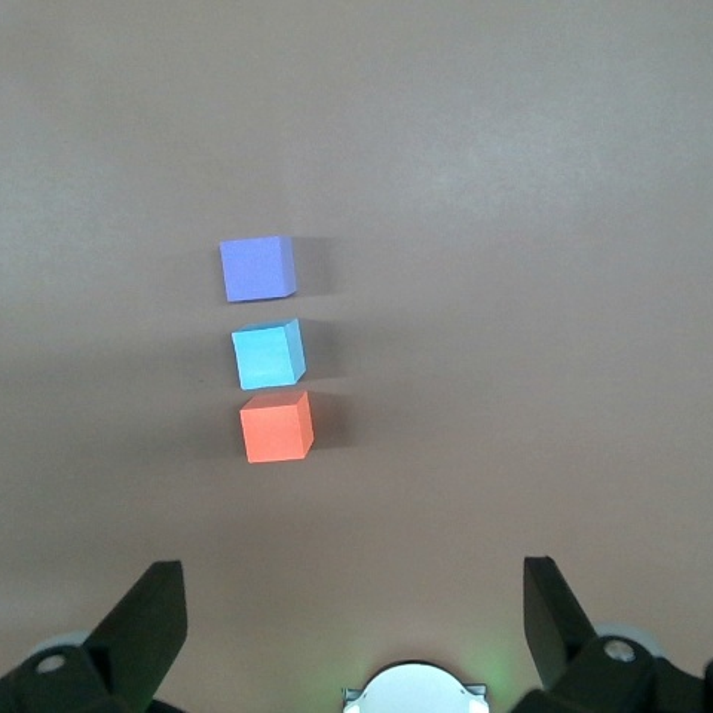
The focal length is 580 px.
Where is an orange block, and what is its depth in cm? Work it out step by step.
Position in the image: (275, 419)
Edge pixels: (243, 431), (311, 422)
Apparent span = √((311 − 243)² + (431 − 422)²) = 69 px
Physical span ≈ 7.3 cm
Depth = focal length × physical span / apparent span = 580 × 7.3 / 69 = 61.4 cm
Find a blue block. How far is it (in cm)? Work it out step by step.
Position in the image: (268, 348)
Edge pixels: (264, 322), (274, 386)
Apparent span = √((274 − 264)² + (386 − 322)²) = 65 px
Physical span ≈ 6.5 cm
Depth = focal length × physical span / apparent span = 580 × 6.5 / 65 = 58.0 cm
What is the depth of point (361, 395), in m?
0.656
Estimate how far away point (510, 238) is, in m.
0.610
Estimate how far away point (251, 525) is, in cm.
69.8
